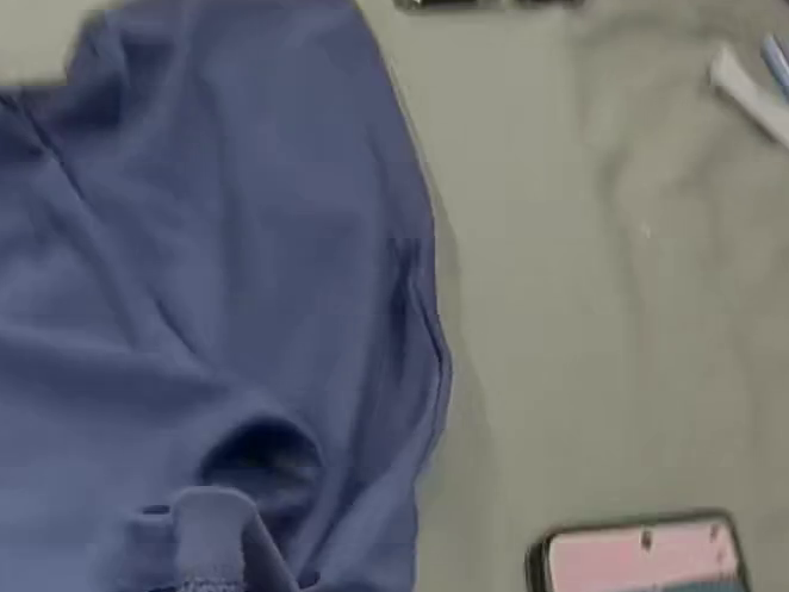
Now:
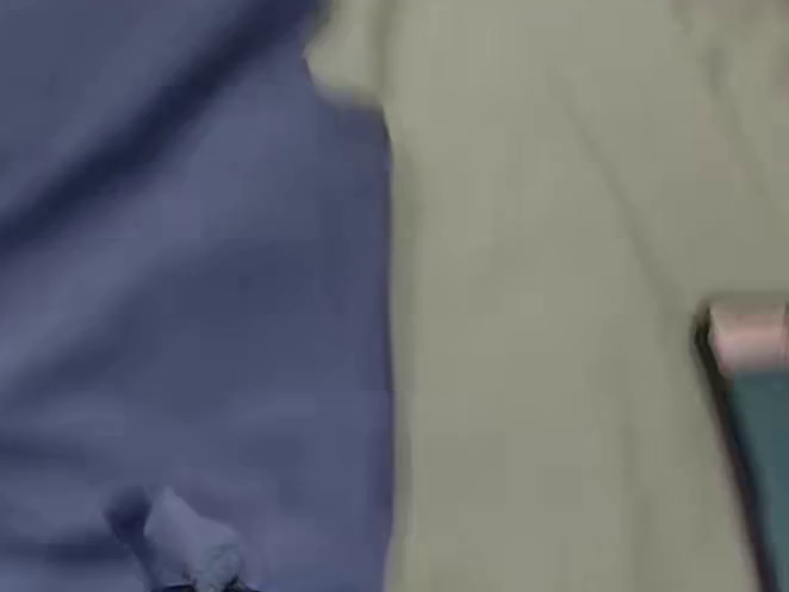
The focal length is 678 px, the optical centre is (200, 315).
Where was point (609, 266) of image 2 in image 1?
[443, 457]
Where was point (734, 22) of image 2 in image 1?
[643, 105]
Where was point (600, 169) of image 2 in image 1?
[452, 316]
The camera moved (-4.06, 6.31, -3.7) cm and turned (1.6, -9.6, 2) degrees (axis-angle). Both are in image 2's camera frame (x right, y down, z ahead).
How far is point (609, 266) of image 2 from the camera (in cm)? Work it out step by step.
Same point in image 1: (443, 457)
Lens distortion: too large to triangulate
Depth by eye ≈ 21.6 cm
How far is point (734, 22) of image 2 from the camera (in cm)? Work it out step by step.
Same point in image 1: (643, 105)
Lens distortion: too large to triangulate
Depth by eye ≈ 30.3 cm
